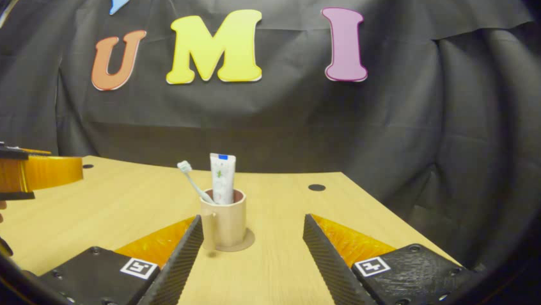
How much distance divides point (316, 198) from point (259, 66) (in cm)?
50.2

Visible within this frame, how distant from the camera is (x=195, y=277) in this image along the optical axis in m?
0.23

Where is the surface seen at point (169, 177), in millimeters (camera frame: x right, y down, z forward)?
(-326, 103, 613)

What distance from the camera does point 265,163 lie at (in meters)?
0.73

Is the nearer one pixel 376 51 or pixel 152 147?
pixel 376 51

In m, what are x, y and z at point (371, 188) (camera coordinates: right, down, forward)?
(0.391, 0.169, 0.722)

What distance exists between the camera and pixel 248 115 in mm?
674

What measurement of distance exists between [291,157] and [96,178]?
2.295 feet

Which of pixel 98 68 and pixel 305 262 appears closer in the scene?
pixel 305 262

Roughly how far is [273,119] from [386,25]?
61.5 cm

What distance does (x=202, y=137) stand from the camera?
2.289ft

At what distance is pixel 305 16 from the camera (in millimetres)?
580

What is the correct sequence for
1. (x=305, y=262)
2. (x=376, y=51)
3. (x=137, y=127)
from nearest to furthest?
(x=305, y=262) < (x=376, y=51) < (x=137, y=127)

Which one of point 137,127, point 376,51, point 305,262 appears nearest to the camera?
point 305,262

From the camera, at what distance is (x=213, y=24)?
601 millimetres

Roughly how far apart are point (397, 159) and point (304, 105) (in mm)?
428

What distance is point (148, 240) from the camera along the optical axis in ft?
0.33

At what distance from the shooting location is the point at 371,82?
620 millimetres

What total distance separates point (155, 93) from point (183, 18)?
0.36m

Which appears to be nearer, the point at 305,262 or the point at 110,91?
the point at 305,262

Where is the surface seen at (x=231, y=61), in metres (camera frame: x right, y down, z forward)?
(-0.130, -0.351, 0.633)

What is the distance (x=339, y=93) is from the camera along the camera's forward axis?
2.105 ft

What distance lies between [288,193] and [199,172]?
0.34 metres
